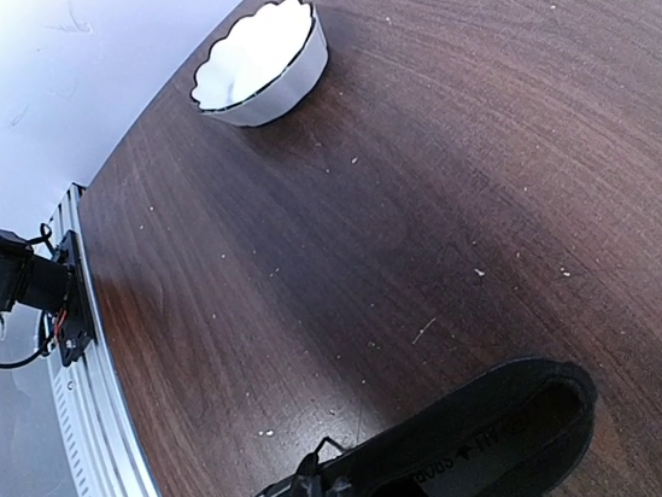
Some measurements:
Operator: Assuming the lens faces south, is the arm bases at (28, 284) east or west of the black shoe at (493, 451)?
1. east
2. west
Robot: 1
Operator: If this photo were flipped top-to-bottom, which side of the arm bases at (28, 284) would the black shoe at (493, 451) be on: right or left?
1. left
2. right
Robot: 2
